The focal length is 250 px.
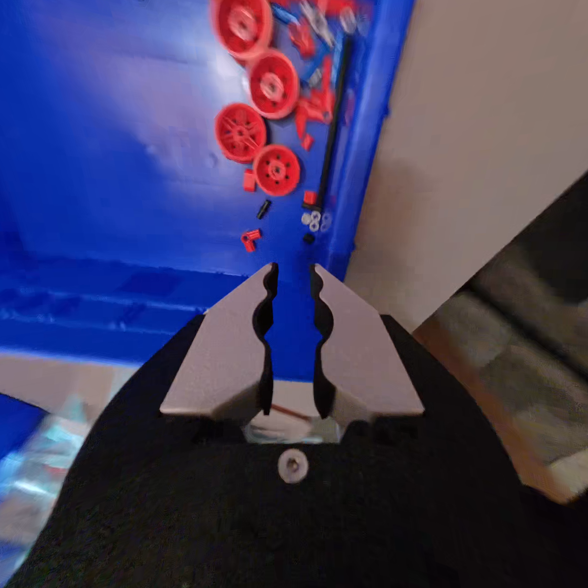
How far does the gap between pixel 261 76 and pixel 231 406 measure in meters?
0.18

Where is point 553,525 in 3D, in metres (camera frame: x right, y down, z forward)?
(0.249, 0.222, 0.240)

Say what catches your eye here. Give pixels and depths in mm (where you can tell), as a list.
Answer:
- blue bin (93,155): 185 mm
- small black pin (263,209): 197 mm
- long black axle (333,123): 166 mm
- clear plastic bag (28,463)
- red angled connector (252,239): 207 mm

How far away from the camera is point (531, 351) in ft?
4.03

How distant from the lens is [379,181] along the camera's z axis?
7.44 inches

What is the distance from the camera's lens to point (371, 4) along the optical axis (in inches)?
5.27

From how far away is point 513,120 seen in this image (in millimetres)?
166

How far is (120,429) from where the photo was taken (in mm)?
60

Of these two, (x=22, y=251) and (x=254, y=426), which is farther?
(x=254, y=426)

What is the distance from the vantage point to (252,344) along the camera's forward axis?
0.08 meters

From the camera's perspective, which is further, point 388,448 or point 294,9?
point 294,9

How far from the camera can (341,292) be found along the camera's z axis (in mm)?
109

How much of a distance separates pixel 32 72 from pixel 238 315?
0.716 ft

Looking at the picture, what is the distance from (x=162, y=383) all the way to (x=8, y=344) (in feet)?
0.50

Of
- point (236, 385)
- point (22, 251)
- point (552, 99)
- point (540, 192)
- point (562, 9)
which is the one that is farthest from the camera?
point (22, 251)

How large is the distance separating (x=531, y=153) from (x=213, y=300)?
25.3 cm

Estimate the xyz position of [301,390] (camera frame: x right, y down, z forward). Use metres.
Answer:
(0.010, 0.121, 0.316)

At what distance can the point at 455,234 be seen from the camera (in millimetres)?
208
